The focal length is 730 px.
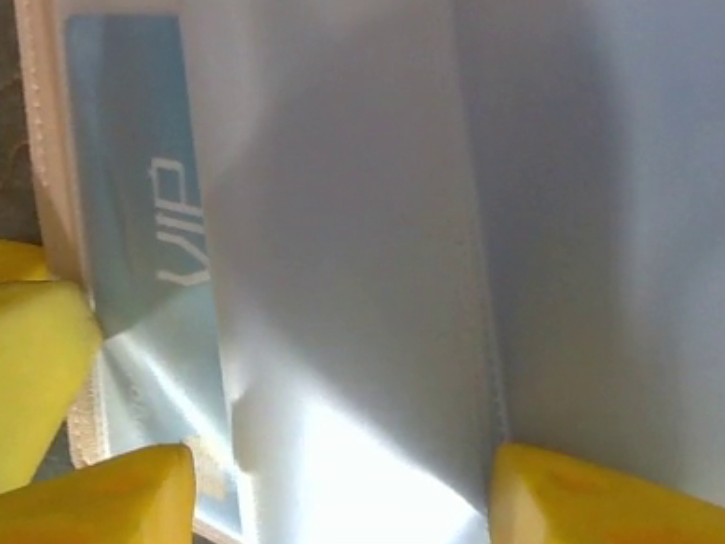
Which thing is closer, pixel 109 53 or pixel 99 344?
pixel 109 53

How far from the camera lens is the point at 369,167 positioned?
3.34 inches

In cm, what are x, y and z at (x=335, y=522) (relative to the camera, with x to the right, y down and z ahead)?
(-0.4, 3.4, 10.2)

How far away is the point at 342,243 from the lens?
8.8 centimetres

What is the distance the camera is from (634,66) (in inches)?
2.97

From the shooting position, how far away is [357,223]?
0.087m

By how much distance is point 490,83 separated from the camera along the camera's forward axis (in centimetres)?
8.4

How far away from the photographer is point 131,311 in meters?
0.126

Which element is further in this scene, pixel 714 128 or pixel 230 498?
pixel 230 498

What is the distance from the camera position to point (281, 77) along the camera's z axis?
0.274 ft

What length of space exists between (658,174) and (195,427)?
8.5 centimetres

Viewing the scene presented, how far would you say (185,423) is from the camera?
12.7cm

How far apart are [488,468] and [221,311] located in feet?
0.132

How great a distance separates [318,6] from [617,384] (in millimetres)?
56

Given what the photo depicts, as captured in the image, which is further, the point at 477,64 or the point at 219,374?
the point at 219,374

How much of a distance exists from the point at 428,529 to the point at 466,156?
4.9 cm

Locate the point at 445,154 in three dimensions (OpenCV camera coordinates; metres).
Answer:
(0.010, -0.014, 0.085)

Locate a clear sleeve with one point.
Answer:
(335, 229)
